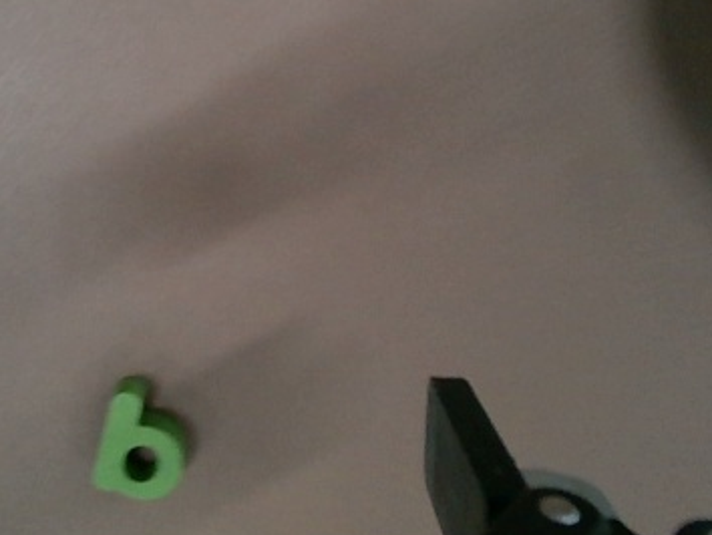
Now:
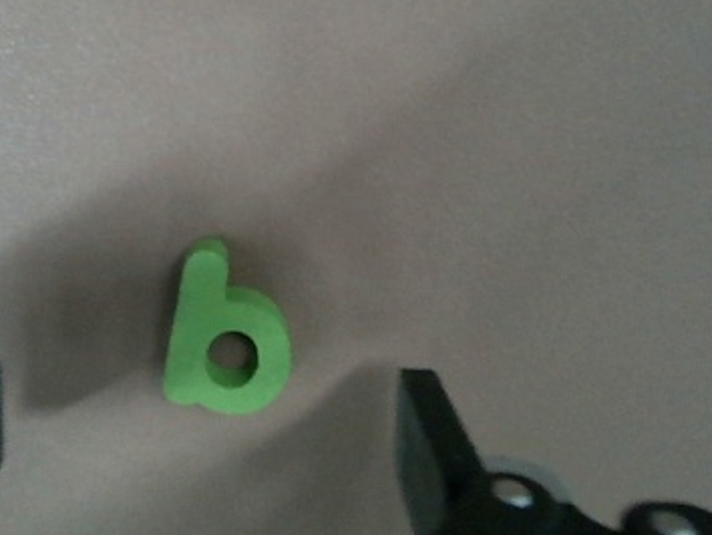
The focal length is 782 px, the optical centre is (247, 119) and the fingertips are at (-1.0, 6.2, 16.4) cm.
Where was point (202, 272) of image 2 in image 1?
[123, 406]
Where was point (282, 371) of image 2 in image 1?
[176, 475]
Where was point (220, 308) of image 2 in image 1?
[135, 430]
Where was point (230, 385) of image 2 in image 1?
[139, 480]
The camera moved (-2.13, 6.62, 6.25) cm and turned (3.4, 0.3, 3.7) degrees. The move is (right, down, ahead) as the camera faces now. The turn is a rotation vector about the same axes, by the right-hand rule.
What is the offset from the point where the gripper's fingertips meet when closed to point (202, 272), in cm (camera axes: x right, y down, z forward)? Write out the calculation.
Same point in image 1: (123, 406)
Lens distortion: small
With the camera's turn undone = (123, 406) rotated by (-3.4, -0.3, -3.7) degrees = (137, 468)
Disparity in y = 468 − 272 = 196 px
Pixels from centre = 468 − 119 = 349 px
Depth = (focal length × move down − pixels from centre × move ahead) ÷ disparity = (782 × 6.62 − 349 × 6.25) ÷ 196 = (5176.84 − 2181.25) ÷ 196 = 2995.59 ÷ 196 = 15.3 cm
Right of the camera = (x − centre x) × depth ÷ focal length = (202 − 247) × 15.3 ÷ 782 = -0.9 cm
Down from the camera = (y − centre y) × depth ÷ focal length = (272 − 119) × 15.3 ÷ 782 = 3.0 cm
Offset = (right, down, depth) − fingertips = (-0.9, 3.0, 15.3) − (-1.0, 6.2, 16.4) = (0.1, -3.2, -1.1) cm
Between the fingers? no
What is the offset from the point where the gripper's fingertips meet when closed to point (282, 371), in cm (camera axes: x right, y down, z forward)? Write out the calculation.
Same point in image 1: (176, 475)
Lens distortion: small
With the camera's turn undone = (176, 475) rotated by (-3.4, -0.3, -3.7) degrees = (195, 537)
Disparity in y = 537 − 371 = 166 px
Pixels from centre = 537 − 119 = 418 px
Depth = (focal length × move down − pixels from centre × move ahead) ÷ disparity = (782 × 6.62 − 418 × 6.25) ÷ 166 = (5176.84 − 2612.5) ÷ 166 = 2564.34 ÷ 166 = 15.4 cm
Right of the camera = (x − centre x) × depth ÷ focal length = (282 − 247) × 15.4 ÷ 782 = 0.7 cm
Down from the camera = (y − centre y) × depth ÷ focal length = (371 − 119) × 15.4 ÷ 782 = 5.0 cm
Offset = (right, down, depth) − fingertips = (0.7, 5.0, 15.4) − (-1.0, 6.2, 16.4) = (1.7, -1.2, -1.0) cm
Between the fingers? maybe
